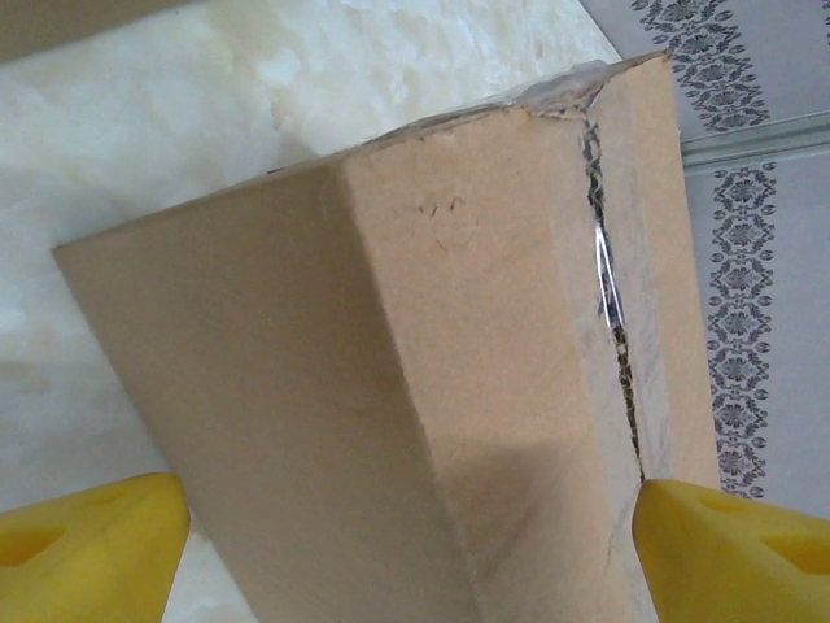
Input: Q: how far are the fingertips from the box @ column 389, row 364 in inches? Digits only.
Output: 1.4
